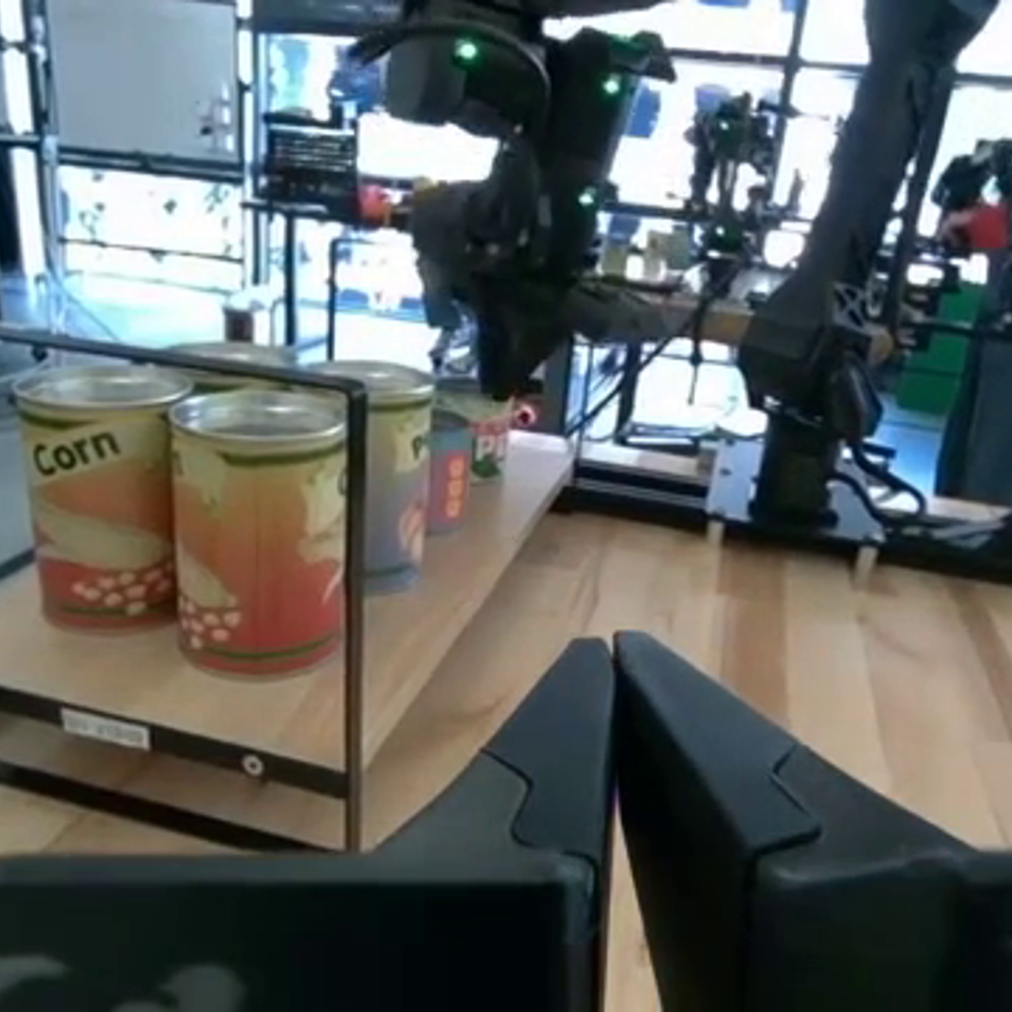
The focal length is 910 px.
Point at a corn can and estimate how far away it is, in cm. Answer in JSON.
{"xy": [397, 389], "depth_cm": 41.2}
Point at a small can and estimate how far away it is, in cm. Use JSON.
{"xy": [94, 409], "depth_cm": 34.4}
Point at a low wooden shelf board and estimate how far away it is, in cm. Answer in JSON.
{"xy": [116, 676], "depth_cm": 35.1}
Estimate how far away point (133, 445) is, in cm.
35.1
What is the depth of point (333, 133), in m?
3.554
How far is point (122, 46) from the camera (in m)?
3.598
